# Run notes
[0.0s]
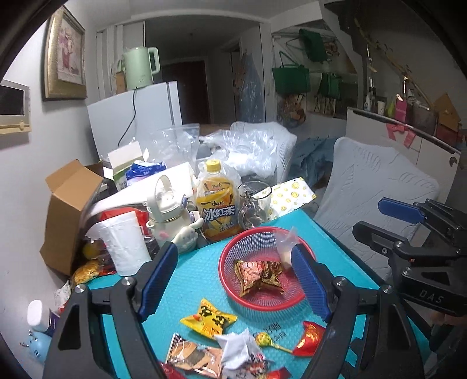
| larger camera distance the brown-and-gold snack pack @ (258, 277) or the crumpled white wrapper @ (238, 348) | the brown-and-gold snack pack |
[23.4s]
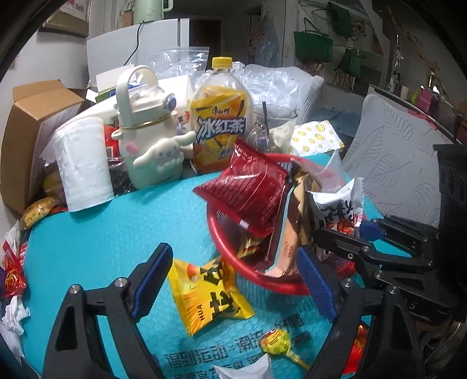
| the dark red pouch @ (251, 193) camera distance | 0.154 m |
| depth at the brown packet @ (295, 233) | 0.123 m |
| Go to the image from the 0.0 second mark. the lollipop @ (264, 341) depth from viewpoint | 0.210 m |
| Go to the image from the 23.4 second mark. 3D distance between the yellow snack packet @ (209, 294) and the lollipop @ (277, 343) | 0.073 m |
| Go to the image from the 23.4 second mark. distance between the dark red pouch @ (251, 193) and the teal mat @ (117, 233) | 0.176 m |
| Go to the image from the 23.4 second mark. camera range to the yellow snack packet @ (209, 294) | 0.134 m |
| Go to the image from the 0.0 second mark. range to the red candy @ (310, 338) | 0.192 m |
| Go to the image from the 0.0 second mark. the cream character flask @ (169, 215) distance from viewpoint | 0.340 m |
